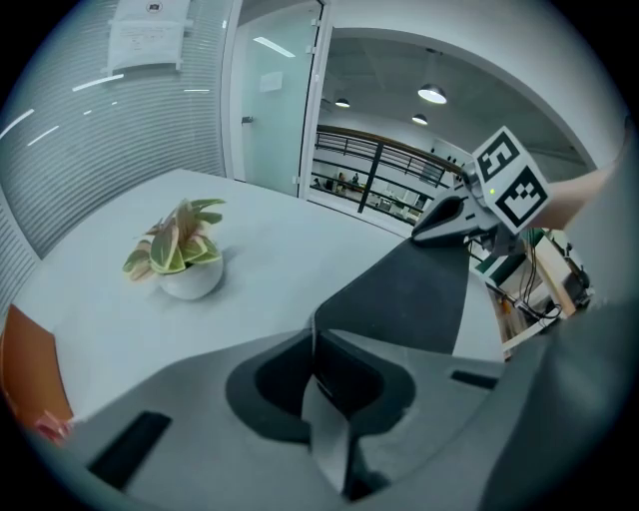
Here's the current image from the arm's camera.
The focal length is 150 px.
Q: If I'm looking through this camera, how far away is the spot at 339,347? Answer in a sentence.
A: It's roughly 81 mm from the lens.
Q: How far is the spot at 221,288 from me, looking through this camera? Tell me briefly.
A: Estimated at 131 mm.
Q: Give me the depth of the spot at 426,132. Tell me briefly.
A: 3179 mm, roughly.
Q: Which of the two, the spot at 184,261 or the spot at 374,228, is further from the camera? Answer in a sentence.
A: The spot at 374,228, it's more distant.
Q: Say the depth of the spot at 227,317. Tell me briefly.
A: 113 mm, roughly.
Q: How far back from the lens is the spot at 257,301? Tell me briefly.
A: 129 mm or so.
